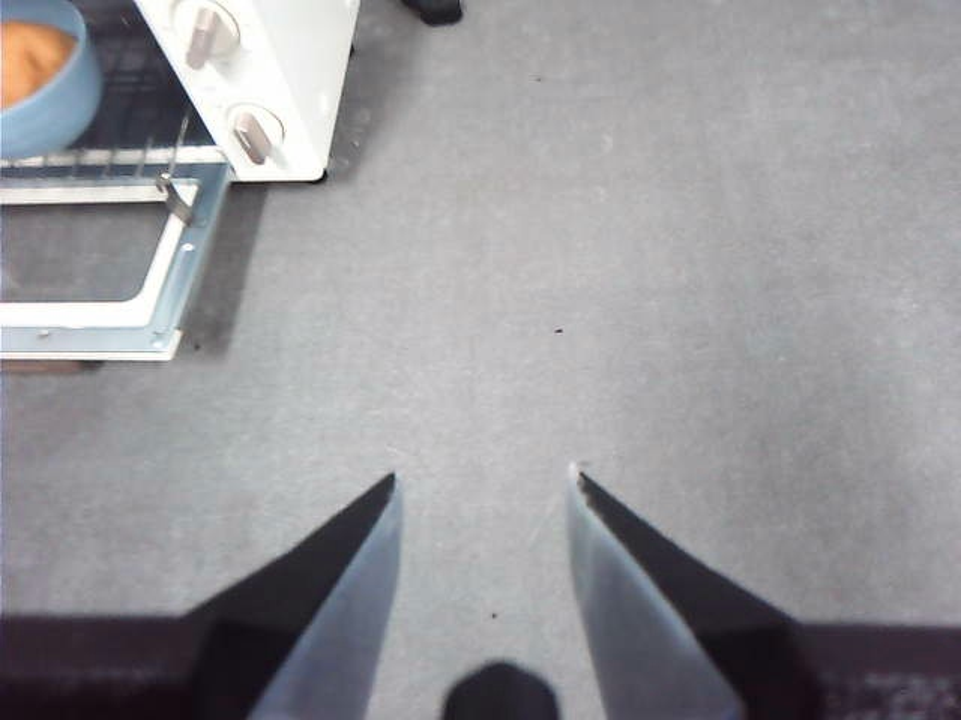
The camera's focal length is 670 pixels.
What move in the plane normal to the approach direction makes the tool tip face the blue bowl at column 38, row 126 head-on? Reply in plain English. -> The offset is 272 mm left and 55 mm up.
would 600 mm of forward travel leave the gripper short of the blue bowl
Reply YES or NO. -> NO
